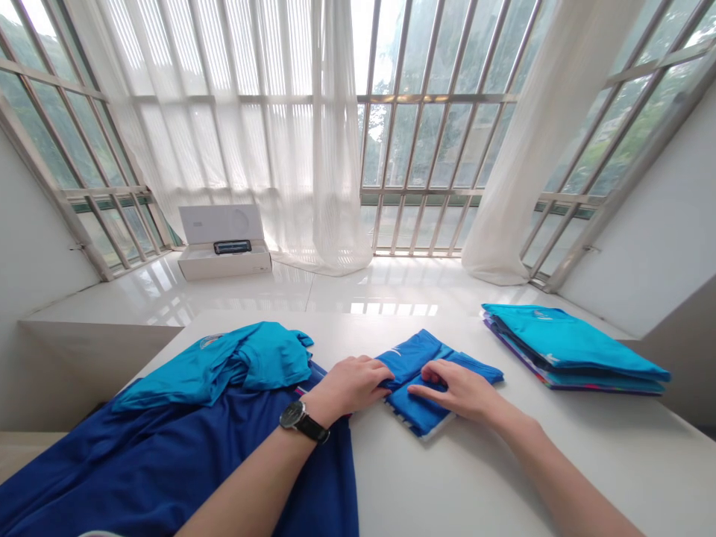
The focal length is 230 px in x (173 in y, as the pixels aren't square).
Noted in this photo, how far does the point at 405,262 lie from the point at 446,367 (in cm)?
93.7

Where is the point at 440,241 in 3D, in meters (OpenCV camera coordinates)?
(0.418, -0.183, 1.257)

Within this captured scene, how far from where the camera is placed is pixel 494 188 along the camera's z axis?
0.986m

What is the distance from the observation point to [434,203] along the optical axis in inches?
44.92

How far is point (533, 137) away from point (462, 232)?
515 mm

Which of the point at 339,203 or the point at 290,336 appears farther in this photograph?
the point at 339,203

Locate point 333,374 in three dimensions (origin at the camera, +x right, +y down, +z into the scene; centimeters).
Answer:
(-4.1, 21.8, 36.1)

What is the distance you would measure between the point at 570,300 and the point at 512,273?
20.4 centimetres

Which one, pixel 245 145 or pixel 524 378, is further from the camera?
pixel 245 145

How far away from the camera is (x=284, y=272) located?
1328 millimetres

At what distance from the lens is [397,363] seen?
0.459 meters

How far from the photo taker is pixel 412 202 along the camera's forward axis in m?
1.126

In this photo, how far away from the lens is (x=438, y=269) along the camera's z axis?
132.1cm

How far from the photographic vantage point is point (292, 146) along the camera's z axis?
0.881m

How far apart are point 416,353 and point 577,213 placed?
87.1 cm

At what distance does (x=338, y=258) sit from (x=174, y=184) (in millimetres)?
887

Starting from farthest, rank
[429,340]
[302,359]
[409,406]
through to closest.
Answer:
1. [429,340]
2. [302,359]
3. [409,406]

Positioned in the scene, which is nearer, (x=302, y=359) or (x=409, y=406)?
(x=409, y=406)

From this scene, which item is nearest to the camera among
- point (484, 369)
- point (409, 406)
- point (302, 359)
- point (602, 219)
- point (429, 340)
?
point (409, 406)

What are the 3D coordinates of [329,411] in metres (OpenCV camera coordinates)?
(-0.039, 0.249, 0.304)

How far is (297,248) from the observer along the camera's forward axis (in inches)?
44.08

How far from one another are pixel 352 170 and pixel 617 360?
995mm

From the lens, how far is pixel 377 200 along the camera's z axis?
1.089 m
